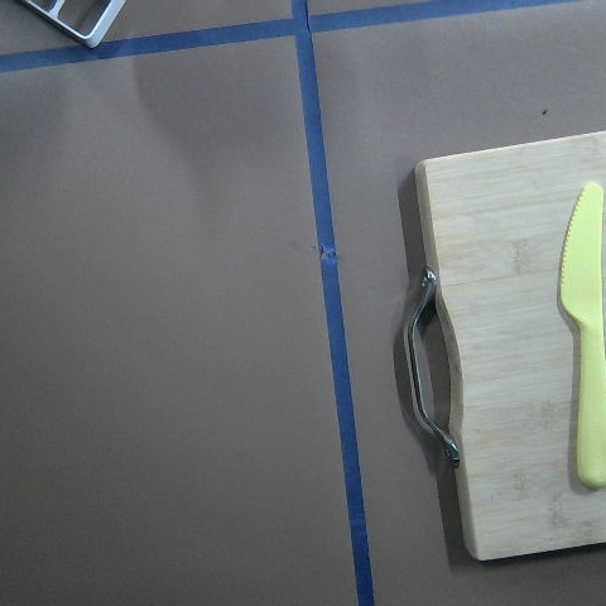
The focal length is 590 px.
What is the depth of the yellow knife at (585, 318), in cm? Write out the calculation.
Real span ≈ 16.8 cm
Edge pixels: (579, 198), (595, 489)
Span in the image = √((595 - 579)² + (489 - 198)²) = 291 px
Distance from the camera = focal length × real span / span in the image = 590 × 16.8 / 291 = 34.1 cm
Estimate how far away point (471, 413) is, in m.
0.341
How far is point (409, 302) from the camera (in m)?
0.352
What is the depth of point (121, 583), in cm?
36.0
